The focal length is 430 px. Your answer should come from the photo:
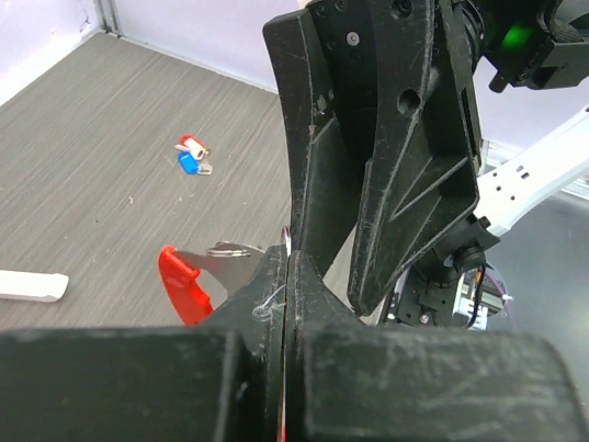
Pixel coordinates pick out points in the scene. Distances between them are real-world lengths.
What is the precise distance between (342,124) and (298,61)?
34 mm

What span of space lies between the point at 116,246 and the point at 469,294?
0.490 metres

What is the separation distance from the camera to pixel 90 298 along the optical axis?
54.4 cm

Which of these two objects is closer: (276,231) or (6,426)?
(6,426)

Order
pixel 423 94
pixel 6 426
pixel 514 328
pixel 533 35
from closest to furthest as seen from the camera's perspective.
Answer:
pixel 6 426 → pixel 423 94 → pixel 533 35 → pixel 514 328

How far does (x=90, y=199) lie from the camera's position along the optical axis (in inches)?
24.73

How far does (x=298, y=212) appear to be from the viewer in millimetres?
178

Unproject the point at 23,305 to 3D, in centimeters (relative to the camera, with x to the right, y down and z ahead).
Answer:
(-33.6, 10.5, 52.9)

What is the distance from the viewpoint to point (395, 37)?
150mm

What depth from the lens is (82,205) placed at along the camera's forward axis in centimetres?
61.9

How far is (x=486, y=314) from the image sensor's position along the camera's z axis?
58.6 cm

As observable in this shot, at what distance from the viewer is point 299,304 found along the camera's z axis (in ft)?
0.310

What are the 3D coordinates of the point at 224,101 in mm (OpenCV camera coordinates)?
(-128, -219, 777)

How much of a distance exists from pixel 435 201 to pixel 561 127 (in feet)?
1.147

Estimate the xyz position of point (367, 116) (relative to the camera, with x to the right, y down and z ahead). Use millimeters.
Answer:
(33, -47, 192)

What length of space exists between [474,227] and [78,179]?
1.833 feet

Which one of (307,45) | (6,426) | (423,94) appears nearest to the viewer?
(6,426)

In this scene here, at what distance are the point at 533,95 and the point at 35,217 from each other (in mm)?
783

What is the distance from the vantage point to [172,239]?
604 millimetres

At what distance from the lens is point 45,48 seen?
782mm

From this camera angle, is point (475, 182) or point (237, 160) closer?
point (475, 182)

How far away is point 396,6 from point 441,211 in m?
0.088

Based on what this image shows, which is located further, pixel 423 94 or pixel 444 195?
pixel 444 195
